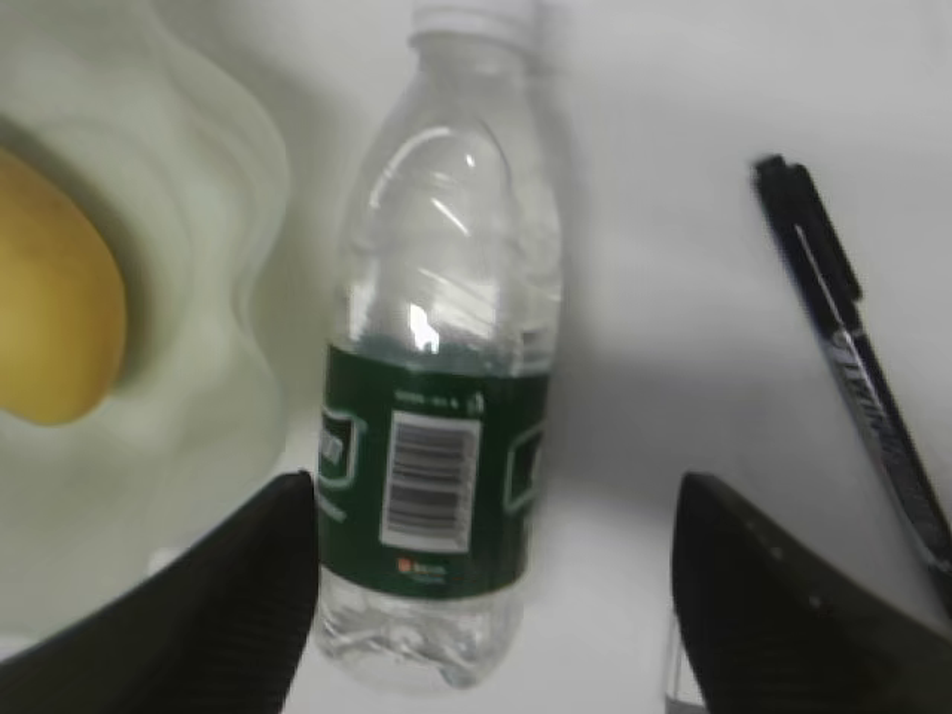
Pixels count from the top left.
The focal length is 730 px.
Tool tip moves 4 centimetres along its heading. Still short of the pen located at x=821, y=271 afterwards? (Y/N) Y
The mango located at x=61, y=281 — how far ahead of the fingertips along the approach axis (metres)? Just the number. 0.105
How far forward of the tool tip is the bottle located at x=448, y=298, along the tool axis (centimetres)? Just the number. 7.1
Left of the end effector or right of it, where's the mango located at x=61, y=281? left
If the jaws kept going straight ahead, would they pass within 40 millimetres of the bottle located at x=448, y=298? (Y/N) Y
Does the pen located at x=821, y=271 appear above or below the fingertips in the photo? above
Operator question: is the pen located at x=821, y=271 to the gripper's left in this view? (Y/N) N
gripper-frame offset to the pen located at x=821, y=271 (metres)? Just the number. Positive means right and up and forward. [0.087, 0.021, 0.087]
